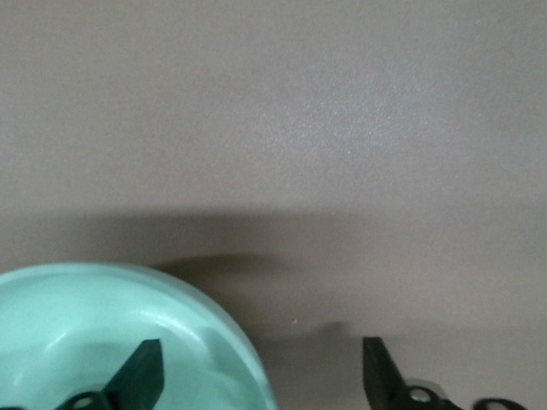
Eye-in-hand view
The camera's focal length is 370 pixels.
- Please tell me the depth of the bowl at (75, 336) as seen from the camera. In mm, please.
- 162 mm
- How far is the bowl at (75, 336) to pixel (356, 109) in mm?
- 158 mm
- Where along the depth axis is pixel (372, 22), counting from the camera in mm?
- 158 mm
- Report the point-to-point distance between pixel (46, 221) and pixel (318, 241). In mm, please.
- 122 mm
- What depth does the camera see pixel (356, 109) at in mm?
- 161 mm
